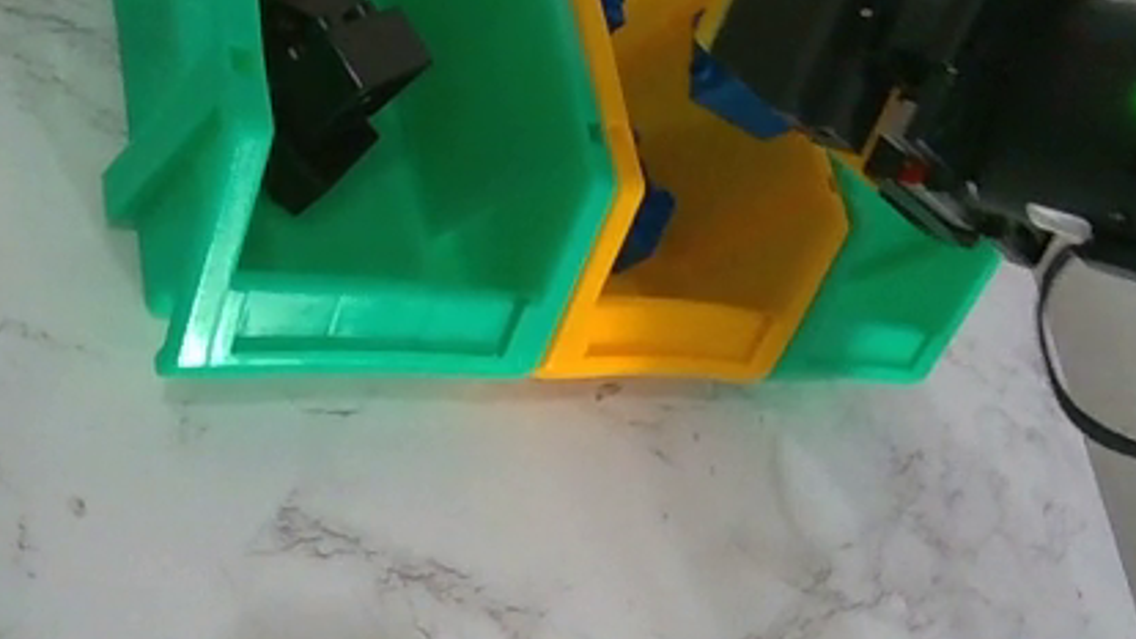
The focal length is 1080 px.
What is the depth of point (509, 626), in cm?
33.2
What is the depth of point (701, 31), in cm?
31.3
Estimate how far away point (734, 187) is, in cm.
40.4
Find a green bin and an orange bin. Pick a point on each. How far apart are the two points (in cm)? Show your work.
Green bin: at (445, 250), depth ~ 35.1 cm
Orange bin: at (714, 305), depth ~ 36.9 cm
Offset in the image plane ~ 9.4 cm
Depth offset = 36.9 - 35.1 = 1.8 cm
Straight-line distance = sqrt(offset in the image plane**2 + depth offset**2) = sqrt(9.4**2 + 1.8**2) = 9.6 cm
